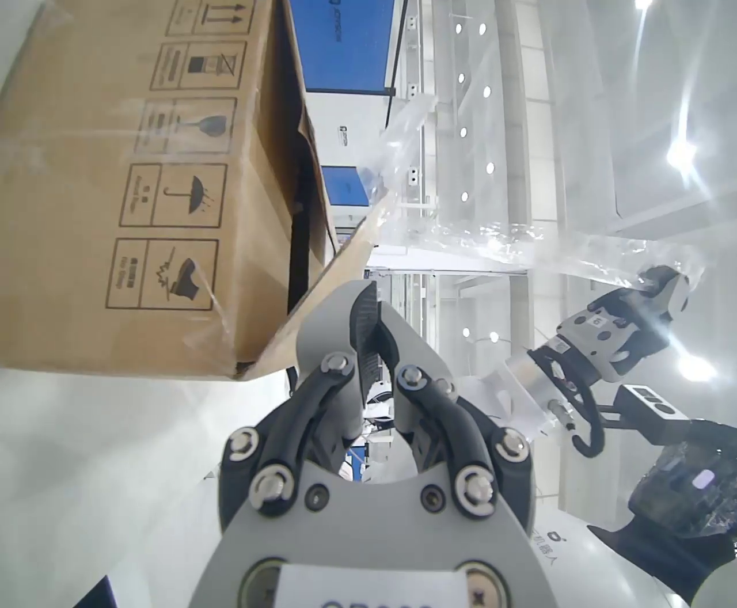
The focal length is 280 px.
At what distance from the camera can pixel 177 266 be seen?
0.12 meters

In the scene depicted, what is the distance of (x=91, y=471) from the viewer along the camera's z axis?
20.1 centimetres

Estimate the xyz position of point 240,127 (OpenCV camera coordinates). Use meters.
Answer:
(-0.068, -0.088, 0.133)

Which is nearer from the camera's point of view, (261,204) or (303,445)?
(303,445)

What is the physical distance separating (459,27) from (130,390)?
8.28m

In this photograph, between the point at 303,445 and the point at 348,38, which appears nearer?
the point at 303,445

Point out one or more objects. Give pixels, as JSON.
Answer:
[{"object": "clear plastic bag", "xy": [488, 241]}]

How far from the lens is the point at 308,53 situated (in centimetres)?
226.1

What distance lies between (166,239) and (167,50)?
4.30 inches

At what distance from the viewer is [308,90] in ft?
8.71

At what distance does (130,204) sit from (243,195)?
0.05m

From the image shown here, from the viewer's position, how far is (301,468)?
0.213 feet

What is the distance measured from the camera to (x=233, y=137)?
132 mm

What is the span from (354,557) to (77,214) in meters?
0.18

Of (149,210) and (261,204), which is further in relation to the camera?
(261,204)

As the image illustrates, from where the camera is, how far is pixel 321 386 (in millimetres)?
83

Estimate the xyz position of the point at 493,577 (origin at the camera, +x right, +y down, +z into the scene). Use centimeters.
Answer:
(2.1, 5.0, 4.6)

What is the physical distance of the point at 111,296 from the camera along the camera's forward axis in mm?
117
